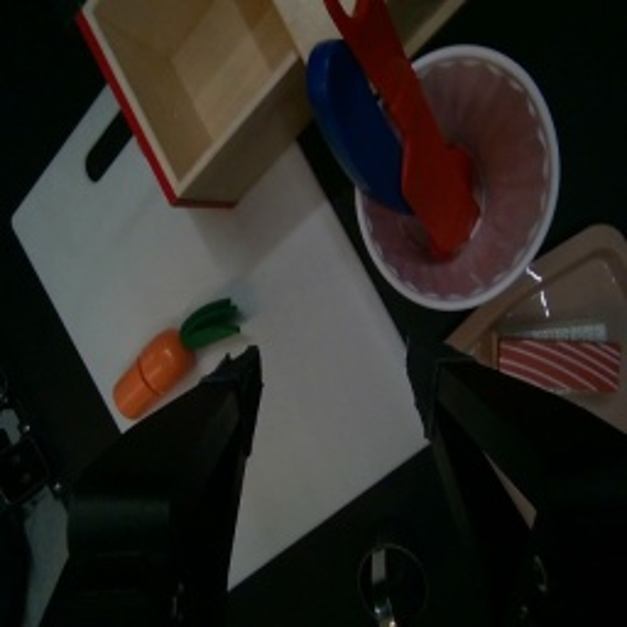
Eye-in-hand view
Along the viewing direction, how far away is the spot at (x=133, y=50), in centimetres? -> 28.2 centimetres
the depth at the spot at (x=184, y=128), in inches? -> 11.7 inches
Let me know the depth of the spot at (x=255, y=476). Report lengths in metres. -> 0.372 metres
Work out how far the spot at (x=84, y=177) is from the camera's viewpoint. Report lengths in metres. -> 0.381 metres
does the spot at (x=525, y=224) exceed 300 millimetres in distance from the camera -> No
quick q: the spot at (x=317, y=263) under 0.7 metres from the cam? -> Yes
